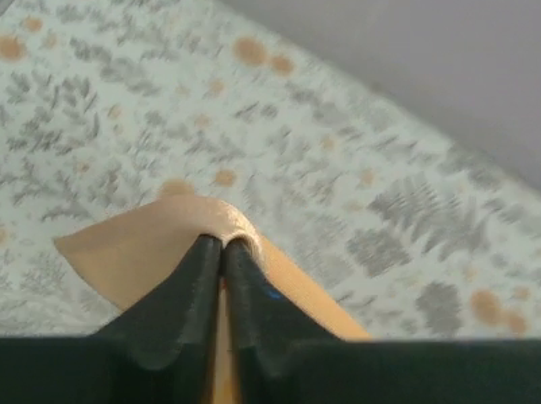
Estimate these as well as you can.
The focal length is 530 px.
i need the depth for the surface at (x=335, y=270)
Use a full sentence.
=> The surface at (x=335, y=270) has a depth from the camera of 54.7 cm.
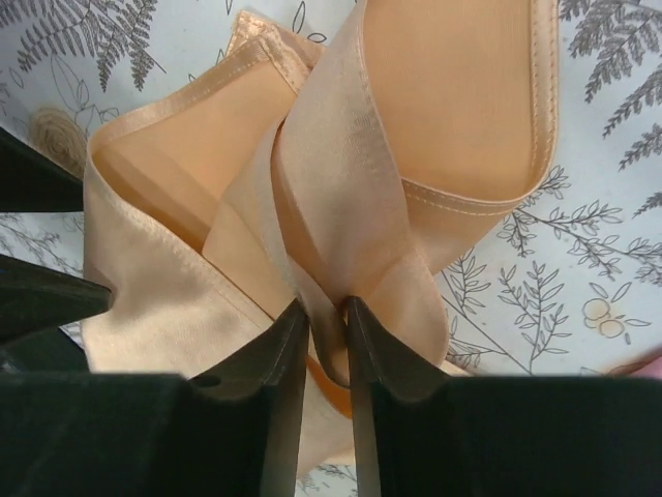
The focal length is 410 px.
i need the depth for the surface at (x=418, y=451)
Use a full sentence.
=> The surface at (x=418, y=451) has a depth from the camera of 4.2 cm.
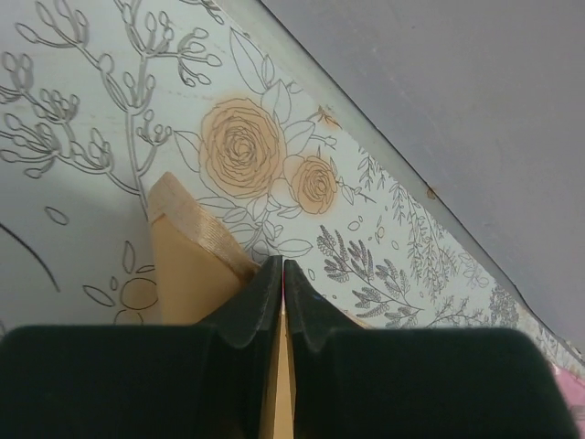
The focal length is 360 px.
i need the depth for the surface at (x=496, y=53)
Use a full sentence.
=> The surface at (x=496, y=53) has a depth from the camera of 13.8 cm.
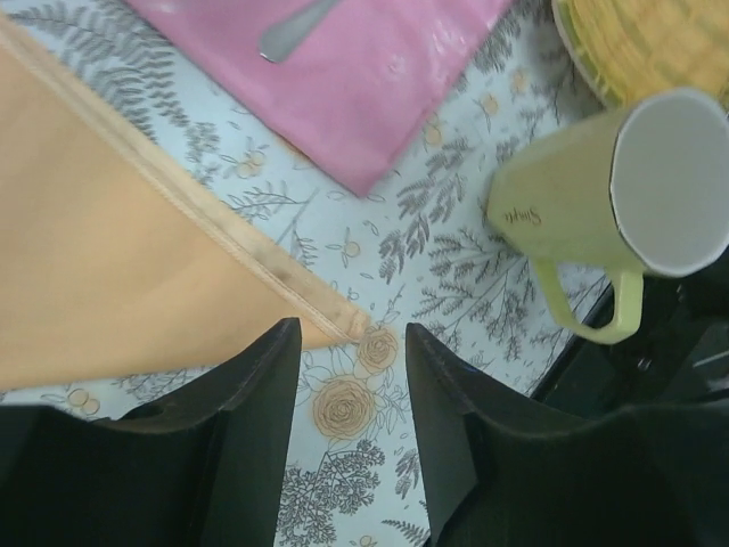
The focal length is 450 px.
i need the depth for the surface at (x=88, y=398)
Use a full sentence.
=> The surface at (x=88, y=398) has a depth from the camera of 23.5 cm.
